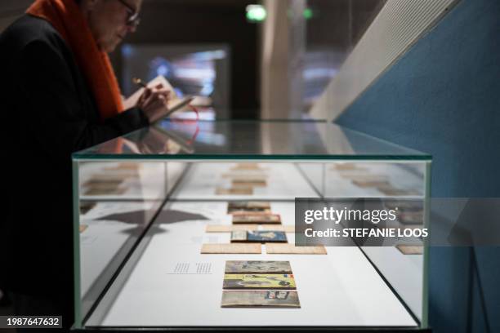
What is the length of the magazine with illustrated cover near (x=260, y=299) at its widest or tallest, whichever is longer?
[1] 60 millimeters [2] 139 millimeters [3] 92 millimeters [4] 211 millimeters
2

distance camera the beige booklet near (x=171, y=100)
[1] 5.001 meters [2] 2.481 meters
2

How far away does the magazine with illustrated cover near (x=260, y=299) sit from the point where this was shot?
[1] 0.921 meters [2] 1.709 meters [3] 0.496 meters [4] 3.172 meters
2

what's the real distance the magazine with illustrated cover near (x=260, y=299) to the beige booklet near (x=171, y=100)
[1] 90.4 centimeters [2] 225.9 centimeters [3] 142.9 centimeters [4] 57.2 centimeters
1

